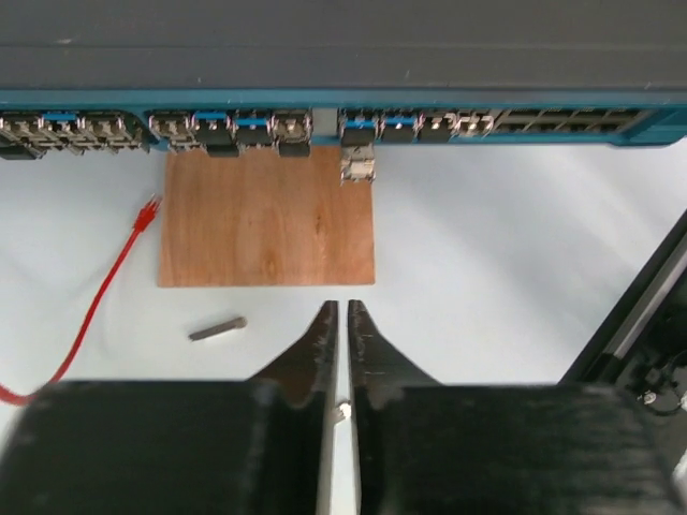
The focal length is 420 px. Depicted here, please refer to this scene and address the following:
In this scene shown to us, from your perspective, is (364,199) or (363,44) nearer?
(363,44)

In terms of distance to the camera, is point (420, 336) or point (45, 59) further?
point (420, 336)

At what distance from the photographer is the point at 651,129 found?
17.7 cm

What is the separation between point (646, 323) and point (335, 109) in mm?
480

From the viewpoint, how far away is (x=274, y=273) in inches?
17.02

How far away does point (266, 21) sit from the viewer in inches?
5.91

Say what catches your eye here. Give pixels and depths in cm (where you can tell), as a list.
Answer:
- small silver-grey plug (357, 163): 17.3 cm
- red cable (102, 295)
- brown wooden board (268, 215): 44.2 cm

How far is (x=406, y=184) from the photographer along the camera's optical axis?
47.3 centimetres

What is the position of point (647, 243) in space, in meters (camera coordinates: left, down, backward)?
(-0.354, -0.021, -0.488)

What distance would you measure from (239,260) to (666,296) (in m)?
0.482

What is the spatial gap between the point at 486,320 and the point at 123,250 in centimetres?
39.2

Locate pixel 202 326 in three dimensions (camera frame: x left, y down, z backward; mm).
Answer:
(149, 68, -429)

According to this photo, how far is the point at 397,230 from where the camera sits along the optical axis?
46.4cm

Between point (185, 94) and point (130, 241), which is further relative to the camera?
point (130, 241)

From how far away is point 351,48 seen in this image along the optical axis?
15.0 centimetres

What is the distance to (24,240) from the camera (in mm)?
428

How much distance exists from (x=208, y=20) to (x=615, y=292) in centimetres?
49.8

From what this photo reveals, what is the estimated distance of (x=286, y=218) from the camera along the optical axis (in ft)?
1.454
